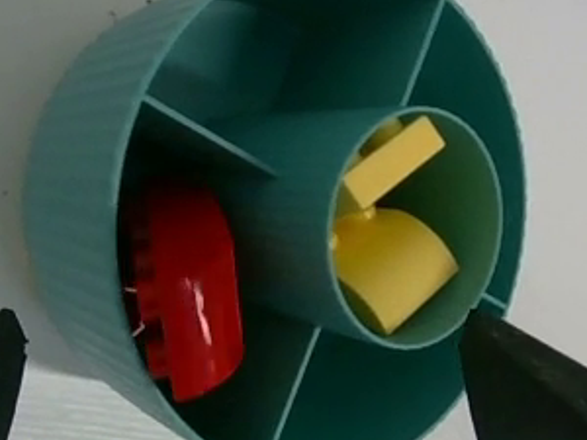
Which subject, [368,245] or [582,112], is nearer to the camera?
[368,245]

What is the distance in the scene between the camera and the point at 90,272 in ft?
0.59

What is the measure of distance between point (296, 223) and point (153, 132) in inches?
1.76

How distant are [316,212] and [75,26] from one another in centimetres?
12.6

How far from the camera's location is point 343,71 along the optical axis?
0.26m

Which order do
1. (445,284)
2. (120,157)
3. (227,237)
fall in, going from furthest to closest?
(445,284)
(227,237)
(120,157)

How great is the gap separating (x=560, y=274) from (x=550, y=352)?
33.1 centimetres

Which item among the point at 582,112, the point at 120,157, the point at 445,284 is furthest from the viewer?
the point at 582,112

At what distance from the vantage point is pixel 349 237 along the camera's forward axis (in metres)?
0.22

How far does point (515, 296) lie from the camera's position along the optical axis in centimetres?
40.9

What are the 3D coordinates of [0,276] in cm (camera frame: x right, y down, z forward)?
(-9.5, 1.8, 24.7)

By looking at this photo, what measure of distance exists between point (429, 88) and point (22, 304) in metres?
0.15

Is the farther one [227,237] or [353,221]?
[353,221]

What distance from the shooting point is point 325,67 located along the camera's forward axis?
0.26m

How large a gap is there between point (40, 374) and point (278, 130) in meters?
0.12

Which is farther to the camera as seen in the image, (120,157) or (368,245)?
(368,245)

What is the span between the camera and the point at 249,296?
21.5 centimetres

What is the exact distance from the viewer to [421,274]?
8.21 inches

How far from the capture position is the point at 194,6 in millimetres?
181

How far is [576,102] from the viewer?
0.43m

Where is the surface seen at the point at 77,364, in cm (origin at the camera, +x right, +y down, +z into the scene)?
(-7.5, 5.0, 26.4)

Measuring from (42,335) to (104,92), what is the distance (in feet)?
0.34

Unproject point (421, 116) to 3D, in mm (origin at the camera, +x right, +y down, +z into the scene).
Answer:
(33, -26, 197)
